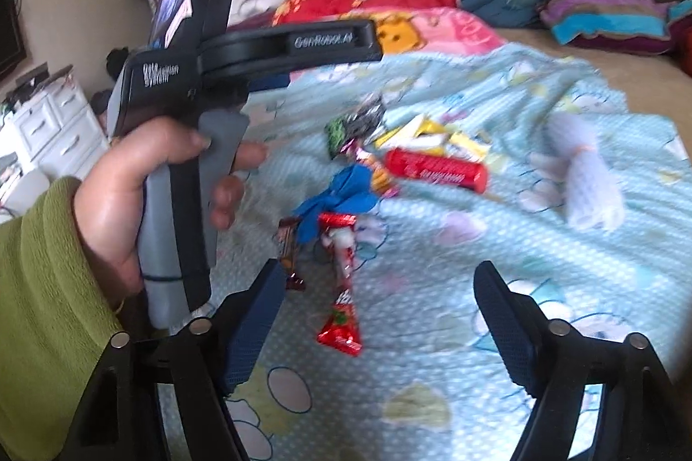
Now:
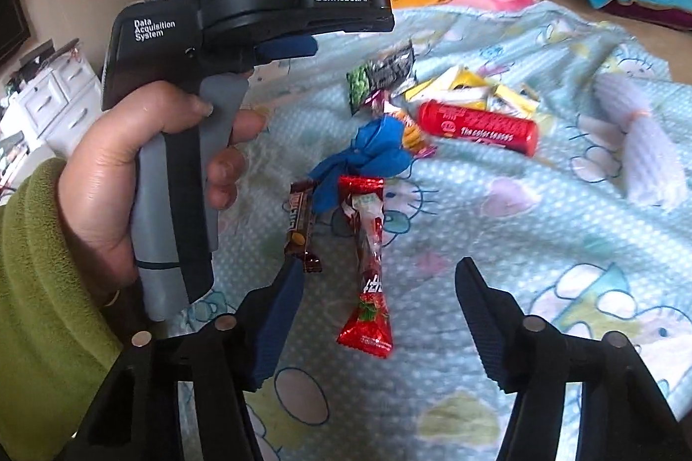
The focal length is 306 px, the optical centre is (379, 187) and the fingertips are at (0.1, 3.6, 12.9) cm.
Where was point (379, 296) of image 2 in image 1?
[349, 307]
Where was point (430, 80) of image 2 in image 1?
[398, 128]
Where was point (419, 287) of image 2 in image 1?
[383, 301]
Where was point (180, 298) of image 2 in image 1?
[182, 308]
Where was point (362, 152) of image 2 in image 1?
[337, 193]
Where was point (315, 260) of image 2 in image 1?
[300, 281]
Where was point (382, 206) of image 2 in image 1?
[354, 238]
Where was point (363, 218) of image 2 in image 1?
[337, 247]
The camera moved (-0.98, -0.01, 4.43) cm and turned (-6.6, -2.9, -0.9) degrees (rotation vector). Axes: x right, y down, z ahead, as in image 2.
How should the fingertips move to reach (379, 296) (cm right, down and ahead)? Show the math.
Match in image 1: (349, 307)
Lens distortion: too large to triangulate
Estimated depth: about 13.8 cm
Right of the camera: about 0.0 cm
Down from the camera: about 5.2 cm
From the fingertips = (right, down, depth) - fingertips = (0.0, 5.2, 13.8) - (0.1, 3.6, 12.9) = (-0.1, 1.6, 0.9) cm
Between the fingers? maybe
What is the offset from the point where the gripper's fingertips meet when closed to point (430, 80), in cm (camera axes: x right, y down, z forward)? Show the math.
Match in image 1: (398, 128)
Lens distortion: too large to triangulate
Estimated depth: about 26.7 cm
Right of the camera: about 4.7 cm
Down from the camera: about -9.9 cm
From the fingertips = (right, down, depth) - fingertips = (4.7, -9.9, 26.7) - (0.1, 3.6, 12.9) = (4.6, -13.5, 13.8) cm
Between the fingers? no
